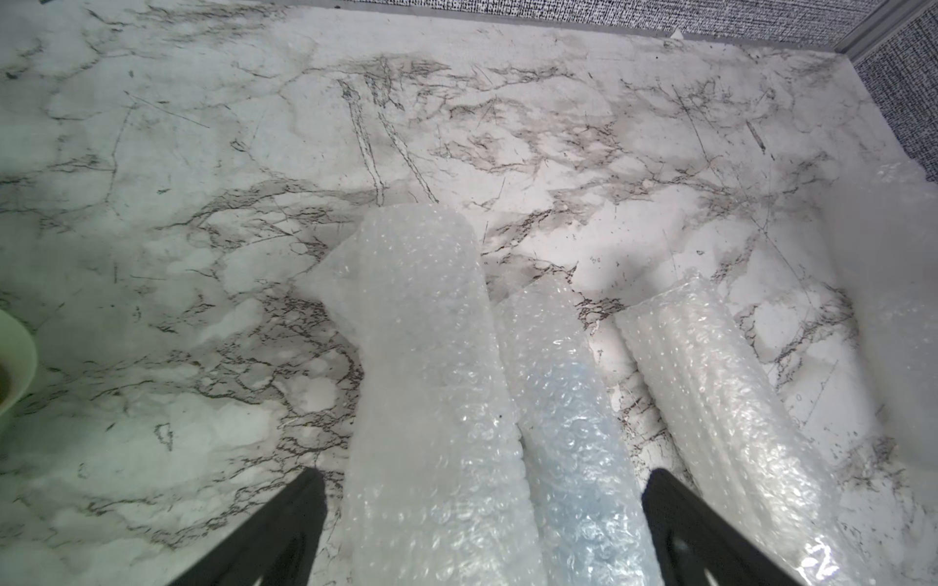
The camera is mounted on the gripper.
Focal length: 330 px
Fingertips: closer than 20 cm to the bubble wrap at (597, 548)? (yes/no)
yes
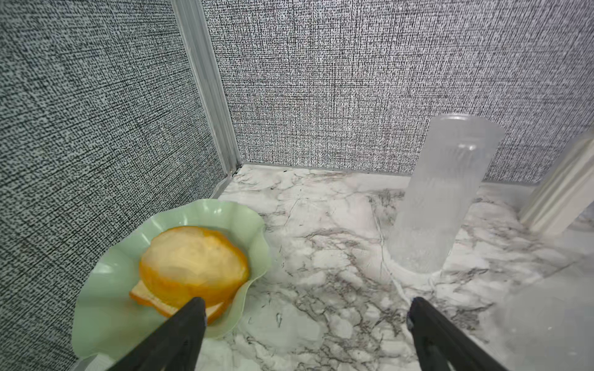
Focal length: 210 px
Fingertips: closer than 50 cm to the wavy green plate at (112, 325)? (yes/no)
yes
